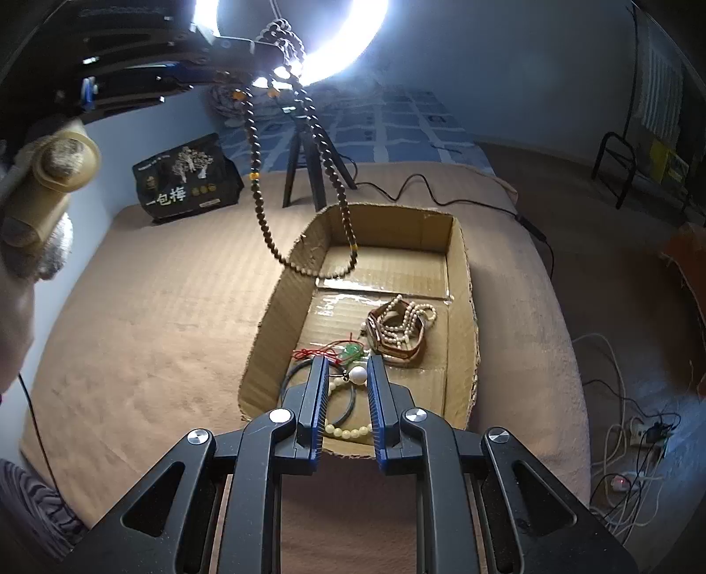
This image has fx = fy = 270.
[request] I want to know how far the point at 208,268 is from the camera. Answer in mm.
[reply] 377
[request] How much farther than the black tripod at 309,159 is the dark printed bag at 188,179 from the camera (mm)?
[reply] 92
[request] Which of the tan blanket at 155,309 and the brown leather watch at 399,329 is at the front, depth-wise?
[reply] brown leather watch
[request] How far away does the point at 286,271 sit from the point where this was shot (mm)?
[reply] 268
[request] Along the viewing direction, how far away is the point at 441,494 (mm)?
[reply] 44
